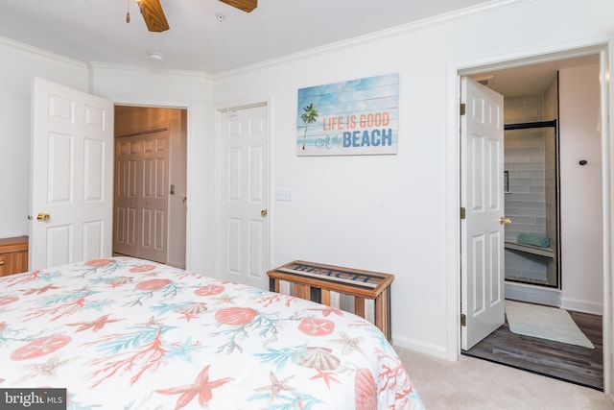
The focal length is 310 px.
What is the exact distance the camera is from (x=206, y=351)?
2.74ft

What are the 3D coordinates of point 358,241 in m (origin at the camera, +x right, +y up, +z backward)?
(0.42, -0.30, -2.48)

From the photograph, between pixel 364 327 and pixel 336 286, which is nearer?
pixel 364 327

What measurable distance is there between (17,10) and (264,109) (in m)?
1.86

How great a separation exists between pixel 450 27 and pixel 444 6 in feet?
0.52

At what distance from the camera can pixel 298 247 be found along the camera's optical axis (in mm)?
2789

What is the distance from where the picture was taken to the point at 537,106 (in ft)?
12.3

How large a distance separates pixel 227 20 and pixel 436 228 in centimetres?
210

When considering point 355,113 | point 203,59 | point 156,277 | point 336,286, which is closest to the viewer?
point 156,277

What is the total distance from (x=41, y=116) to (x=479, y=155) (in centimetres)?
339

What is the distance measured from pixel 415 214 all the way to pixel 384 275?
506mm

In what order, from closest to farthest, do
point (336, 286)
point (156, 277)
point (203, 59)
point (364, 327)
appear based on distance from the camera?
point (364, 327)
point (156, 277)
point (336, 286)
point (203, 59)

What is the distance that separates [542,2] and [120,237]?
225 inches

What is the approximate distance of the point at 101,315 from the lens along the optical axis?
1.06 meters

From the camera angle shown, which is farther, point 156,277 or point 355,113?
point 355,113

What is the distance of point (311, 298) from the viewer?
2184 mm

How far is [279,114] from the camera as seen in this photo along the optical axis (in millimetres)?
2861

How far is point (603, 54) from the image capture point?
1.75m

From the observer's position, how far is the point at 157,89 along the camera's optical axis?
124 inches

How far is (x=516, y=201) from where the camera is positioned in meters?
3.87

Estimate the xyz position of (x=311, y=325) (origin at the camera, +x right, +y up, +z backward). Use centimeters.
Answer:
(1, -39, -101)

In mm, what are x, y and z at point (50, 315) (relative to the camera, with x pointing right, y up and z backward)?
(-875, -376, -1046)

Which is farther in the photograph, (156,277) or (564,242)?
(564,242)
